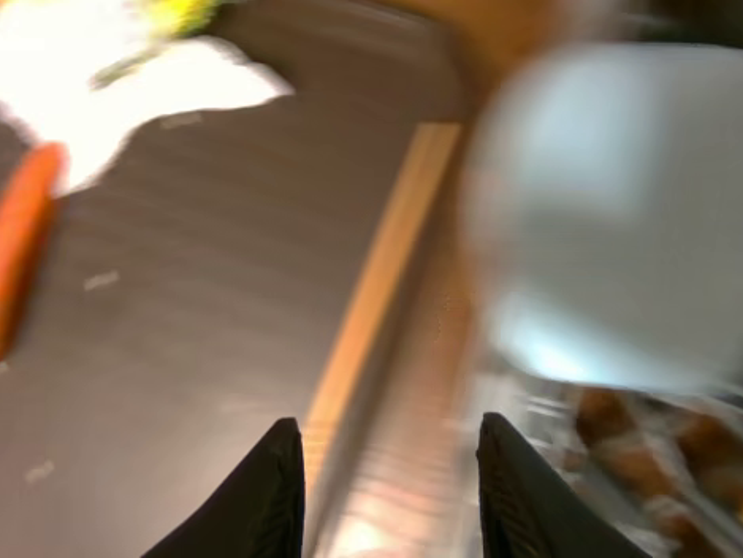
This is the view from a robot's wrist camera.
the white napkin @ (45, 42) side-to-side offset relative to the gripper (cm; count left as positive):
18
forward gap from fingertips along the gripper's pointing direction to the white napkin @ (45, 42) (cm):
21
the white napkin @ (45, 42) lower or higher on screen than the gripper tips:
higher
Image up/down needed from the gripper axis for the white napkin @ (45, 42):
up
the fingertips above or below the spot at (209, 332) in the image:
below
